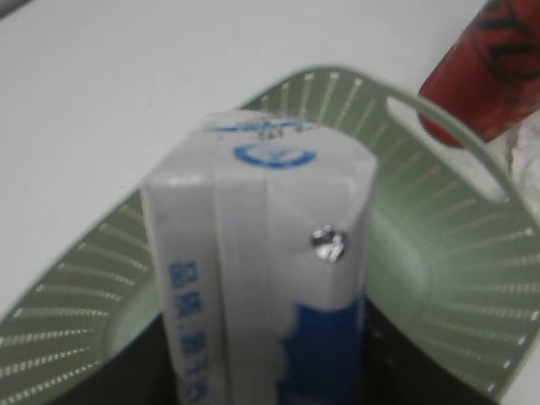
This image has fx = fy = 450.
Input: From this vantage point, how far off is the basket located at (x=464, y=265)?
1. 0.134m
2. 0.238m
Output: 2
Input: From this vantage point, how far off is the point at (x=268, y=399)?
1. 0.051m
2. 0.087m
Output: 2
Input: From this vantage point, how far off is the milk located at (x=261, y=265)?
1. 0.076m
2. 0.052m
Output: 1
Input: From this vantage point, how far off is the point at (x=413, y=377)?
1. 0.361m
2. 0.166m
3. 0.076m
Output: 3
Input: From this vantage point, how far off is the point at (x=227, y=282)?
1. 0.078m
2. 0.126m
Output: 1
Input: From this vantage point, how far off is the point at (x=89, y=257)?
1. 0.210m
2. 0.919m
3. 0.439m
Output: 1
